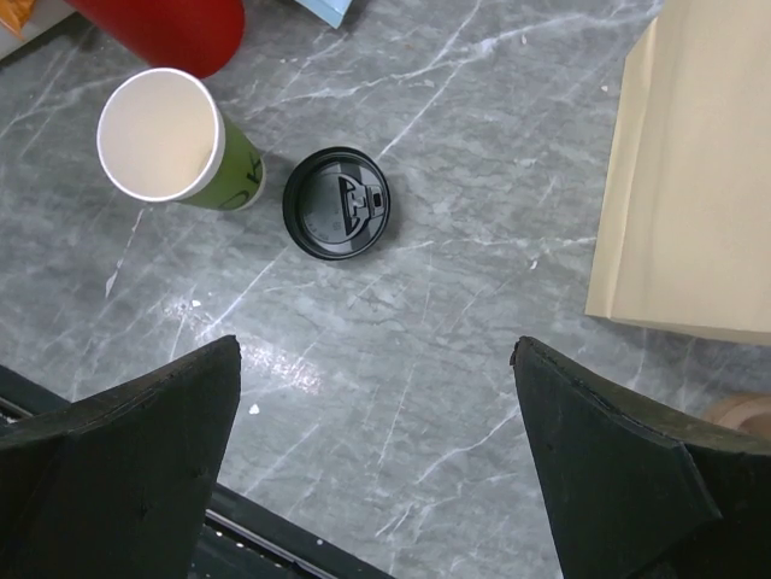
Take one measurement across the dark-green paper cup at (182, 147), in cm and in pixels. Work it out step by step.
Physical size ≈ 8.4 cm
Edges: (127, 193), (222, 114)
Apparent size = √((222 - 127)² + (193 - 114)²) = 124 px
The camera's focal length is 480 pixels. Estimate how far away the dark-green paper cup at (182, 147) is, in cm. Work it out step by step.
Depth = focal length × physical size / apparent size = 480 × 8.4 / 124 = 32.5 cm
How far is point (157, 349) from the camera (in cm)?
42.3
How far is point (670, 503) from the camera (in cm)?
6.5
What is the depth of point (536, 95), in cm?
38.6
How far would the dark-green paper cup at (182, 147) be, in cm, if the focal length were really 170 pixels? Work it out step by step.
Depth = focal length × physical size / apparent size = 170 × 8.4 / 124 = 11.5 cm
